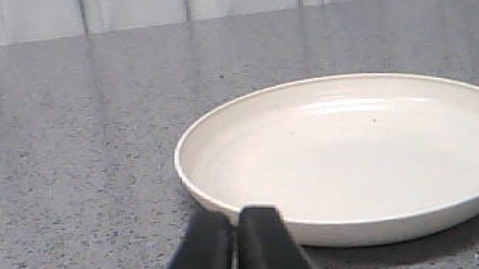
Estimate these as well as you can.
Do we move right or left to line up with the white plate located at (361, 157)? Right.
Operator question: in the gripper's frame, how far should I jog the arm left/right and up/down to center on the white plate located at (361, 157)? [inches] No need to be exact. Right by 3 inches, down by 5 inches.
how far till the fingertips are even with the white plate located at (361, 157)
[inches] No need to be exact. 11 inches.
